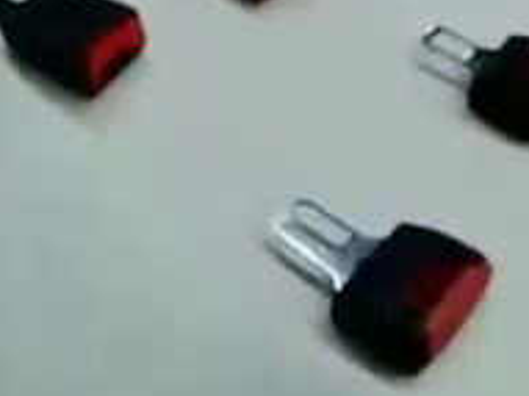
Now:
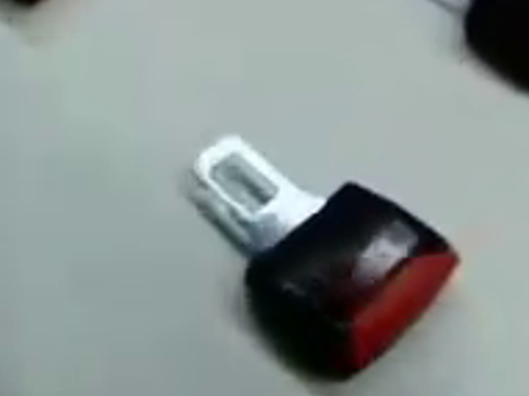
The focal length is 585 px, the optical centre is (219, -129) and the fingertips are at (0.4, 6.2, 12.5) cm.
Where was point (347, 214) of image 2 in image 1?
[405, 246]
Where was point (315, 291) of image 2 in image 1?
[388, 306]
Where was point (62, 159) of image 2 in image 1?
[148, 226]
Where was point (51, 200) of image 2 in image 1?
[144, 262]
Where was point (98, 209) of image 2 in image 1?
[188, 265]
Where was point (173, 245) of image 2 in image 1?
[255, 289]
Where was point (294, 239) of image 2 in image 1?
[364, 271]
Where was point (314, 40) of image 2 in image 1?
[347, 115]
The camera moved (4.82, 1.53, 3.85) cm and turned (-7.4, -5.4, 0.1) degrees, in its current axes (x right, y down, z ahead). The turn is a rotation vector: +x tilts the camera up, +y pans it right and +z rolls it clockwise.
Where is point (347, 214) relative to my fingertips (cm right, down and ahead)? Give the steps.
Same point in image 1: (405, 246)
Lens distortion: too large to triangulate
Depth: about 14.2 cm
Right of the camera: about 3.6 cm
Down from the camera: about 9.7 cm
Offset = (right, down, depth) - fingertips = (3.6, 9.7, 14.2) - (0.4, 6.2, 12.5) = (3.2, 3.5, 1.7) cm
Is that point where the fingertips would close? no
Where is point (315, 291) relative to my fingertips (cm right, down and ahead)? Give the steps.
Same point in image 1: (388, 306)
Lens distortion: too large to triangulate
Depth: about 12.3 cm
Right of the camera: about 2.5 cm
Down from the camera: about 11.0 cm
Offset = (right, down, depth) - fingertips = (2.5, 11.0, 12.3) - (0.4, 6.2, 12.5) = (2.1, 4.8, -0.2) cm
Is that point where the fingertips would close? no
